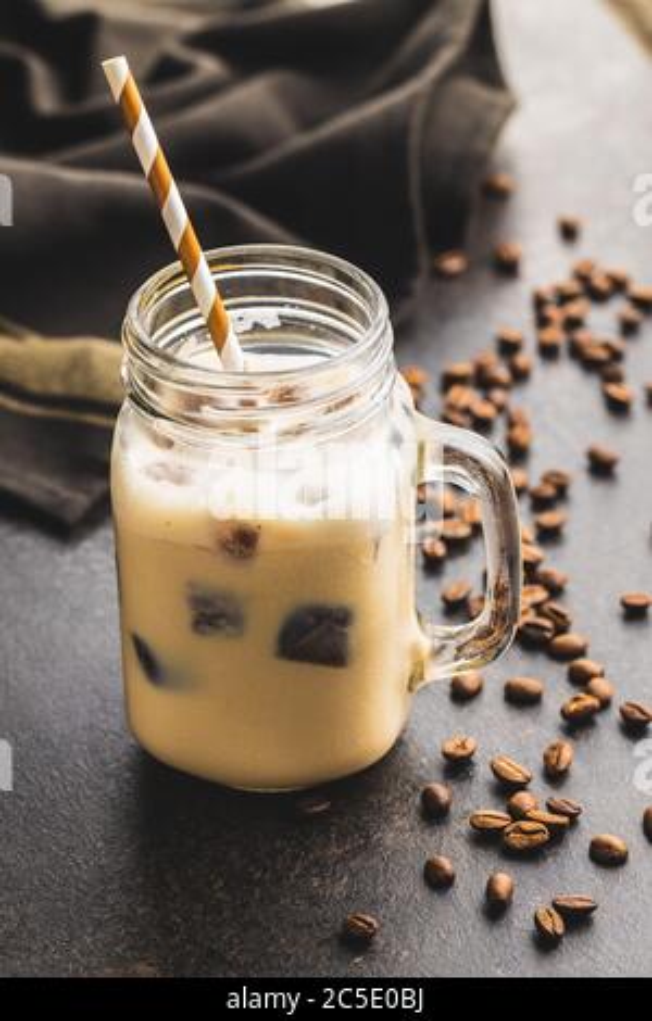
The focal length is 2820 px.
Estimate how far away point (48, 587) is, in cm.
83.2
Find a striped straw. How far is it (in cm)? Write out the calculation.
Position in the image: (172, 211)
Edges: (114, 57), (237, 370)
Span in the image = √((237 - 114)² + (370 - 57)²) = 336 px
True span ≈ 8.4 cm
Distance = focal length · true span / span in the image = 2820 · 8.4 / 336 = 70.5 cm
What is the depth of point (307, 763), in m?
0.741
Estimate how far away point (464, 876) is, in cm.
73.4
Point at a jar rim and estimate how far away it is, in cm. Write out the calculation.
Position in the image: (257, 261)
Edges: (124, 329), (383, 296)
Span in the image = √((383 - 124)² + (329 - 296)²) = 261 px
True span ≈ 6.8 cm
Distance = focal length · true span / span in the image = 2820 · 6.8 / 261 = 73.5 cm
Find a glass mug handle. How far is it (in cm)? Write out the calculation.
Position in the image: (498, 546)
Edges: (466, 431), (481, 665)
Span in the image = √((481 - 466)² + (665 - 431)²) = 234 px
True span ≈ 6.2 cm
Distance = focal length · true span / span in the image = 2820 · 6.2 / 234 = 74.7 cm
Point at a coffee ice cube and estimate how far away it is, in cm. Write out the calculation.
Position in the image: (316, 635)
Edges: (277, 644), (346, 631)
Span in the image = √((346 - 277)² + (644 - 631)²) = 70 px
True span ≈ 1.8 cm
Distance = focal length · true span / span in the image = 2820 · 1.8 / 70 = 72.5 cm
